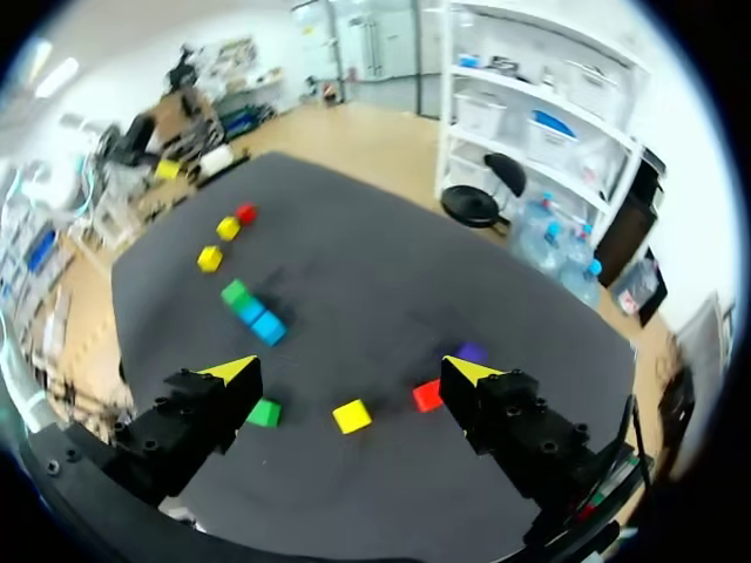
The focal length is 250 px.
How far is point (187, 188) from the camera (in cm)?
226.1
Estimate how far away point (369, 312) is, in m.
0.353
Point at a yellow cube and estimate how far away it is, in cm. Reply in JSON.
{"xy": [350, 415], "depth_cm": 23.9}
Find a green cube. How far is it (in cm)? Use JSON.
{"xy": [264, 415], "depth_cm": 24.0}
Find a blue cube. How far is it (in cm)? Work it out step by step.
Pixel: (270, 329)
Opposite edges: (258, 318), (280, 340)
Size in the image = √((280 - 258)² + (340 - 318)²) = 31 px
Real size ≈ 4.2 cm
Depth = focal length × real size / size in the image = 250 × 4.2 / 31 = 33.9 cm
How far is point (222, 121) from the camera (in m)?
2.770
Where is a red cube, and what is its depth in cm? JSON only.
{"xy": [428, 401], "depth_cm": 24.4}
